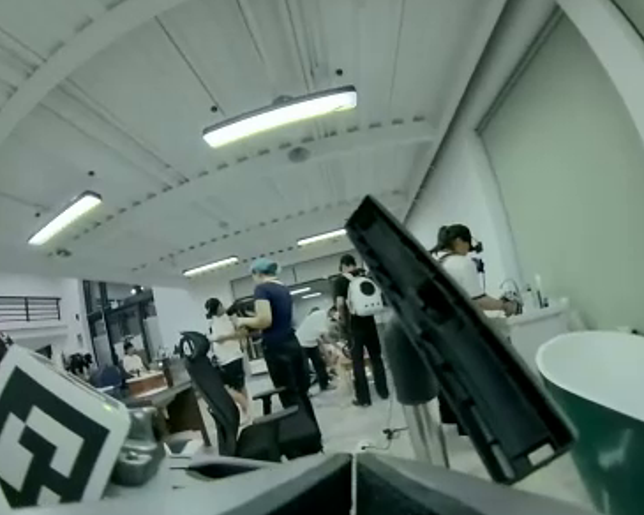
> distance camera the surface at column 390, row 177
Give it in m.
About 4.02 m.
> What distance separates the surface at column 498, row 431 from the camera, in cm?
About 10 cm.
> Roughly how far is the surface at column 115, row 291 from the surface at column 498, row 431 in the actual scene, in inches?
About 248 in.
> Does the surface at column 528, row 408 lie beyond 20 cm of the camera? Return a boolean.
False
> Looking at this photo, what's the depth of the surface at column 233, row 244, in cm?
About 471 cm.
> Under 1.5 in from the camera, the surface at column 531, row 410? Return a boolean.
False
